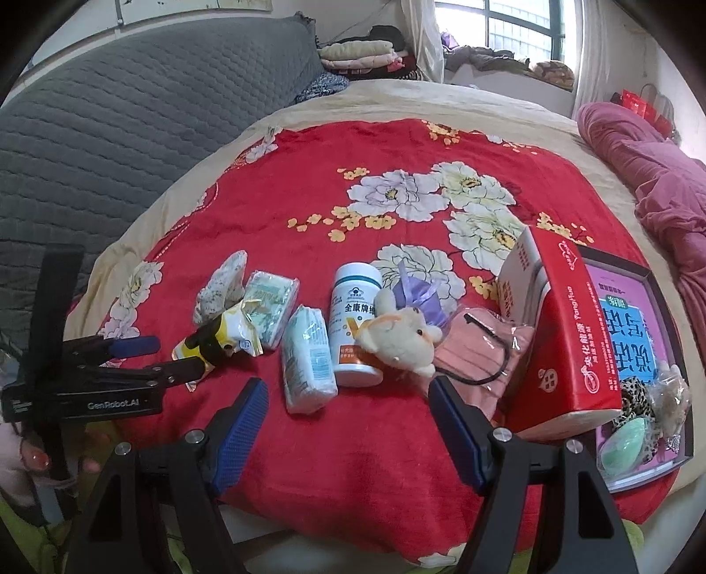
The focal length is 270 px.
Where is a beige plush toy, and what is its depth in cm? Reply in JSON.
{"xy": [397, 340], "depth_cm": 19.1}
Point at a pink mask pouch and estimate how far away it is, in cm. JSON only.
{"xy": [481, 353], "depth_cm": 19.5}
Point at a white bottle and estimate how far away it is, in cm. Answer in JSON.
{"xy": [355, 322], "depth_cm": 22.0}
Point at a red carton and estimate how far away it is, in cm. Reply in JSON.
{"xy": [561, 327], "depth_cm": 14.9}
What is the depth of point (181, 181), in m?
0.569
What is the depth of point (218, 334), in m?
0.222
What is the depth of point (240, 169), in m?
0.533
